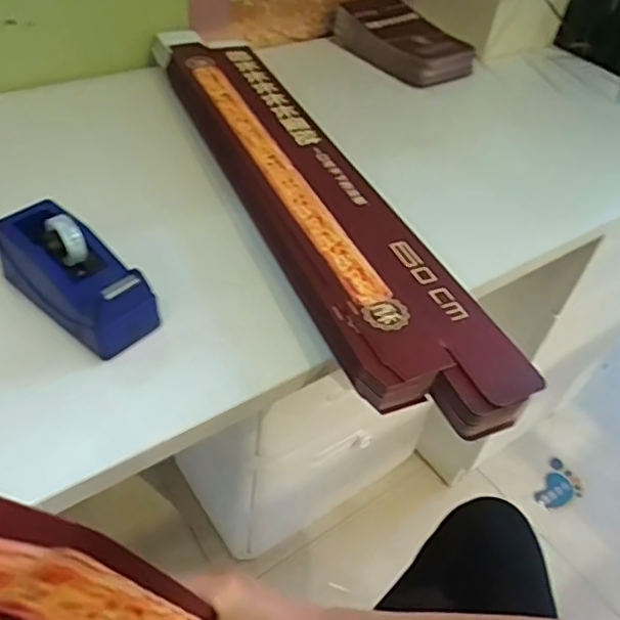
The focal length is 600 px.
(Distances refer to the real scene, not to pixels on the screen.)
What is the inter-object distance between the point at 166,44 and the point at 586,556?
4.267 ft

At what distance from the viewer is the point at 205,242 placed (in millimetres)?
625

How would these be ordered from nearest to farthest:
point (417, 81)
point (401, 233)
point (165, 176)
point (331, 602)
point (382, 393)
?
point (382, 393)
point (401, 233)
point (165, 176)
point (417, 81)
point (331, 602)

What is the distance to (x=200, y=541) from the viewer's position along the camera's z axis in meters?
1.21

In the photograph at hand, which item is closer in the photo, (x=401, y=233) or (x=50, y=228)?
(x=50, y=228)

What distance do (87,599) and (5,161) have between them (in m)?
0.60

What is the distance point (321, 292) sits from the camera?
532 mm

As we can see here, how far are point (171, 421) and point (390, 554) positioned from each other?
2.968 feet

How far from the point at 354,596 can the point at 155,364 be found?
87.4cm

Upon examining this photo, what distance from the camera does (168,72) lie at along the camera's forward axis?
834 millimetres

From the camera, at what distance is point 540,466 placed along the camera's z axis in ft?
4.81

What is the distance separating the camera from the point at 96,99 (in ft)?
2.66

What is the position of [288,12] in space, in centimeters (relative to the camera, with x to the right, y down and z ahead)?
(-3.6, -48.4, 97.2)

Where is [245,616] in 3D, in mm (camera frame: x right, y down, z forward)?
(-48, 225, 439)

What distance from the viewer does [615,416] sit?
1467 millimetres

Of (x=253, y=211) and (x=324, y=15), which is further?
(x=324, y=15)

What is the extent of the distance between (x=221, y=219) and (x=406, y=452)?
34.36 inches

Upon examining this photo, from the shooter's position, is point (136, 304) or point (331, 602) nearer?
point (136, 304)

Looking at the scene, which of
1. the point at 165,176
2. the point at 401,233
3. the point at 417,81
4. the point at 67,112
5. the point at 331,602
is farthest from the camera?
the point at 331,602

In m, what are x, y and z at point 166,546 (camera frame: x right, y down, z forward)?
(-0.290, 0.478, 1.203)

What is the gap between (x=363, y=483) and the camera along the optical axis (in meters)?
1.29

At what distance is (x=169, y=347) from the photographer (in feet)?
1.72

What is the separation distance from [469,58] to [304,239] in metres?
0.58
